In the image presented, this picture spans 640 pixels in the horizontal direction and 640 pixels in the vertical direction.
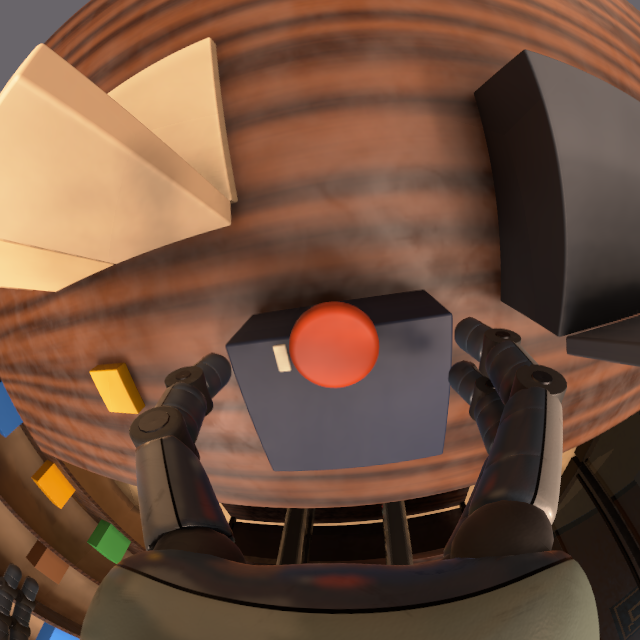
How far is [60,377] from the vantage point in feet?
0.918

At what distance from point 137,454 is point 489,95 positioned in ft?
0.908

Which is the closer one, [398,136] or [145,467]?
[145,467]

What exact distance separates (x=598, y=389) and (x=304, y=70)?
19.14 inches

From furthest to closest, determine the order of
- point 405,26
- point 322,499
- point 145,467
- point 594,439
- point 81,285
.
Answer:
point 594,439, point 322,499, point 81,285, point 405,26, point 145,467

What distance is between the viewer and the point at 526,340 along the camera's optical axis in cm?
20.9

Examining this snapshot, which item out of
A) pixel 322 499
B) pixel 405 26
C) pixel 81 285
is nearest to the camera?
pixel 405 26

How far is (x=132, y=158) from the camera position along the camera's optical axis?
3.05 inches

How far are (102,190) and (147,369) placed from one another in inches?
8.45

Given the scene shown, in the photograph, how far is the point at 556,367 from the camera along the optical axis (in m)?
0.216

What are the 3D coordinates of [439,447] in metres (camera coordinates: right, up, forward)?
(0.092, -0.098, 0.181)

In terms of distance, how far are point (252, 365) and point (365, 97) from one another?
0.685 feet

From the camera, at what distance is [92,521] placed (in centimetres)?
134.0

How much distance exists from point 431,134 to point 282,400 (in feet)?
0.724

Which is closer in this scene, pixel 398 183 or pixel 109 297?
pixel 398 183

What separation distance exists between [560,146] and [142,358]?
0.384 m

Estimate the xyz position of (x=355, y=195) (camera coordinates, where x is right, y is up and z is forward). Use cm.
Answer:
(2.6, 9.0, 18.2)

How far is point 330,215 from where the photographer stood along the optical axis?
18.9 cm

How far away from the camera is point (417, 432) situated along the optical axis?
6.96 inches

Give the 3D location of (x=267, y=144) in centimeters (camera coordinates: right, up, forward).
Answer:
(-3.9, 13.1, 17.2)

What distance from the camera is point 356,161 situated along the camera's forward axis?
17.3 centimetres

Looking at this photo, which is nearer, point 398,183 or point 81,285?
point 398,183

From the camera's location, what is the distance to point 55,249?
0.121m
